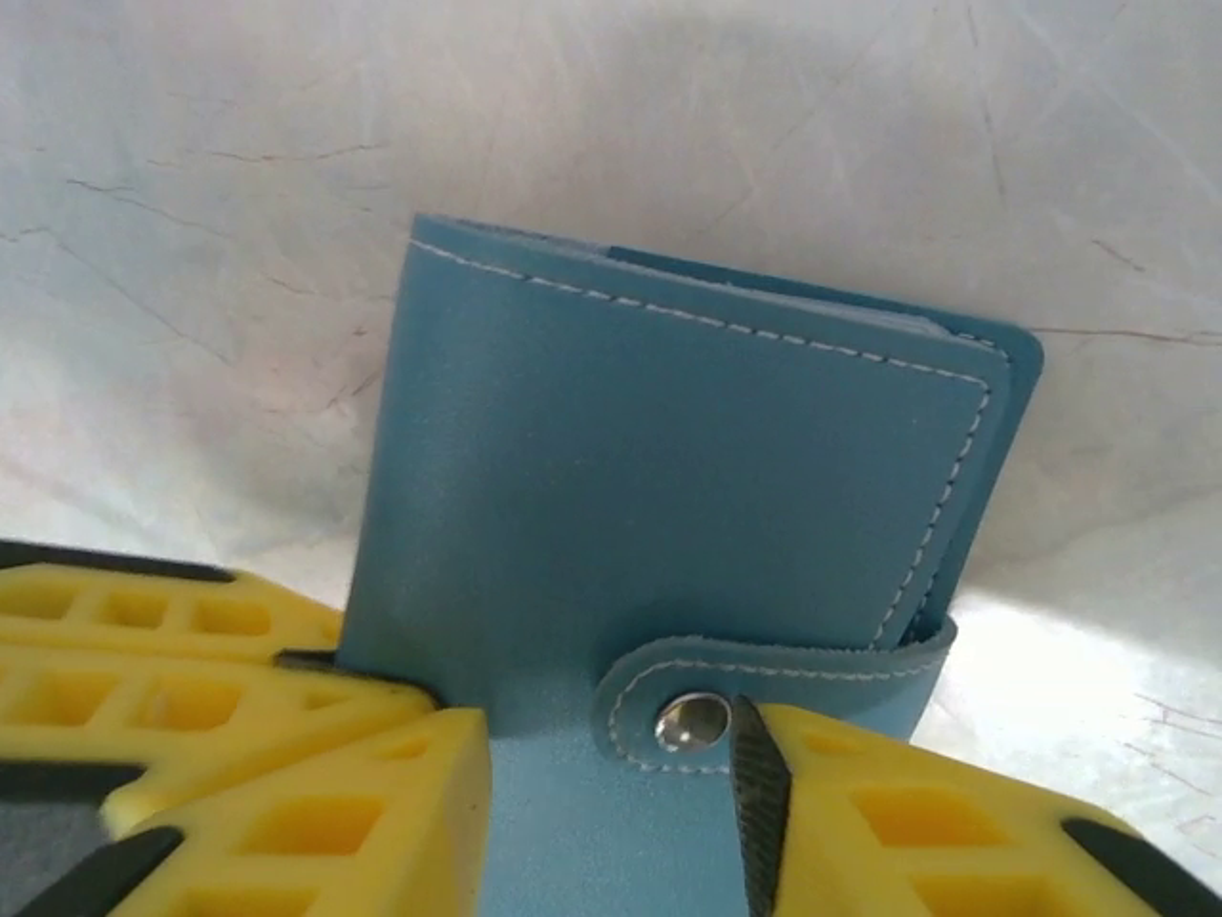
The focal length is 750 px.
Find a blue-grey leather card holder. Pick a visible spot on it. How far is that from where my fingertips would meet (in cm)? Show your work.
Where the fingertips would meet: pixel (614, 744), depth ≈ 9.3 cm
Blue-grey leather card holder: pixel (663, 478), depth ≈ 8.4 cm
Ahead = object depth - fingertip depth = 8.4 - 9.3 = -0.9 cm
Right of the fingertips ≈ 0.5 cm
Down from the fingertips ≈ -3.3 cm
Straight-line distance = √(ahead² + right² + down²) = √((-0.9)² + 0.5² + (-3.3)²) = 3.5 cm
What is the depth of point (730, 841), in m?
0.103
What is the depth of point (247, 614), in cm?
10.8
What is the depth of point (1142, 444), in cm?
9.5
